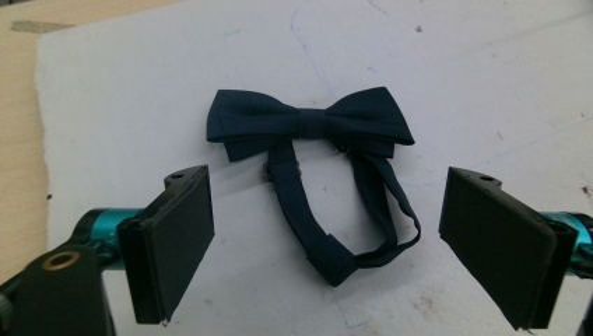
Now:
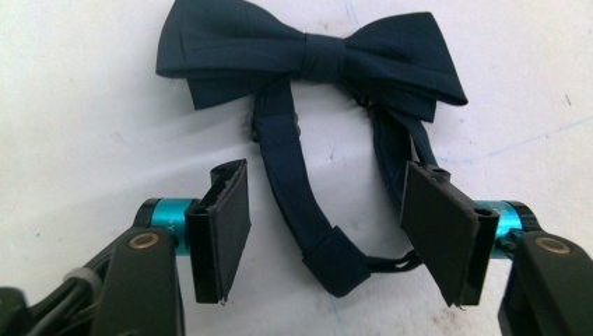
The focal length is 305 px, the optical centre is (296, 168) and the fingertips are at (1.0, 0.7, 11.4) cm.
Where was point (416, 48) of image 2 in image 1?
[375, 110]
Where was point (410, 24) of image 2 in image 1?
[370, 96]
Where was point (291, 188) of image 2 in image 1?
[296, 210]
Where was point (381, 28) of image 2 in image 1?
[350, 100]
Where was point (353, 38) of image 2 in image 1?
[331, 108]
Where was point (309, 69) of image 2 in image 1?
[303, 130]
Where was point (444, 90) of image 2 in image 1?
[397, 135]
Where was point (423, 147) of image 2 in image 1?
[387, 176]
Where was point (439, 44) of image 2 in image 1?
[393, 106]
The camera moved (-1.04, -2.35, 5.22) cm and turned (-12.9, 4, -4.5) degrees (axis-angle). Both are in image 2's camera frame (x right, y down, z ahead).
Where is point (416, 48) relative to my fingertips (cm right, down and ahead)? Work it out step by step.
In image 1: (375, 110)
Lens distortion: small
Corrected for the turn = (375, 110) rotated by (12.9, -4, 4.5) degrees = (365, 42)
Shift in x = 365 - 416 = -51 px
Pixels from centre = 365 - 296 = 69 px
Depth = (focal length × move right - pixels from centre × move ahead) / shift = (305 × (-1.04) - 69 × 5.22) / (-51) = (-317.2 - 360.18) / (-51) = -677.38 / (-51) = 13.3 cm
Right of the camera = (x - centre x) × depth / focal length = (416 - 296) × 13.3 / 305 = 5.2 cm
Down from the camera = (y - centre y) × depth / focal length = (48 - 168) × 13.3 / 305 = -5.2 cm
From the fingertips = (right, down, depth) - fingertips = (5.2, -5.2, 13.3) - (1.0, 0.7, 11.4) = (4.2, -5.9, 1.9) cm
Would the fingertips close on that exact spot? no
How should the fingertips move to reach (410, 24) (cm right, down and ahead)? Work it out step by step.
In image 1: (370, 96)
Lens distortion: small
Corrected for the turn = (370, 96) rotated by (12.9, -4, 4.5) degrees = (361, 26)
Shift in x = 361 - 410 = -49 px
Pixels from centre = 361 - 296 = 65 px
Depth = (focal length × move right - pixels from centre × move ahead) / shift = (305 × (-1.04) - 65 × 5.22) / (-49) = (-317.2 - 339.3) / (-49) = -656.5 / (-49) = 13.4 cm
Right of the camera = (x - centre x) × depth / focal length = (410 - 296) × 13.4 / 305 = 5.0 cm
Down from the camera = (y - centre y) × depth / focal length = (24 - 168) × 13.4 / 305 = -6.3 cm
From the fingertips = (right, down, depth) - fingertips = (5.0, -6.3, 13.4) - (1.0, 0.7, 11.4) = (4.0, -7.0, 2.0) cm
Would the fingertips close on that exact spot? no
